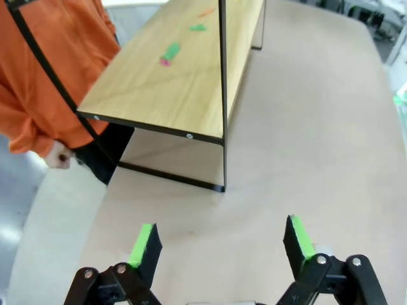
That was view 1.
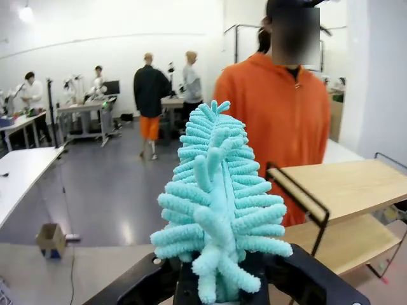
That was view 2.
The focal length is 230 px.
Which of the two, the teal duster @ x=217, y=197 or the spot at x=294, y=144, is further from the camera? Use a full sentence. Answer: In this photo, of the teal duster @ x=217, y=197 and the spot at x=294, y=144, the more distant one is the spot at x=294, y=144.
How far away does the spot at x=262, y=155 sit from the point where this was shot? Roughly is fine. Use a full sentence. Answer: The depth of the spot at x=262, y=155 is 73 centimetres.
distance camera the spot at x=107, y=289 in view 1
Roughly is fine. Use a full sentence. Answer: The spot at x=107, y=289 in view 1 appears at a camera distance of 9 centimetres.
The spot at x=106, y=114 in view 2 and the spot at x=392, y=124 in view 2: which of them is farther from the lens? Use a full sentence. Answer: In terms of distance to the camera, between the spot at x=106, y=114 in view 2 and the spot at x=392, y=124 in view 2 the larger belongs to the spot at x=106, y=114 in view 2.
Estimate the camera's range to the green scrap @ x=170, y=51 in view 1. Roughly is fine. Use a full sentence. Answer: The camera is separated from the green scrap @ x=170, y=51 in view 1 by 32 centimetres.
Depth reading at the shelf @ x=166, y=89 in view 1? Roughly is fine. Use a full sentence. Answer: The shelf @ x=166, y=89 in view 1 lies at roughly 28 centimetres from the camera.
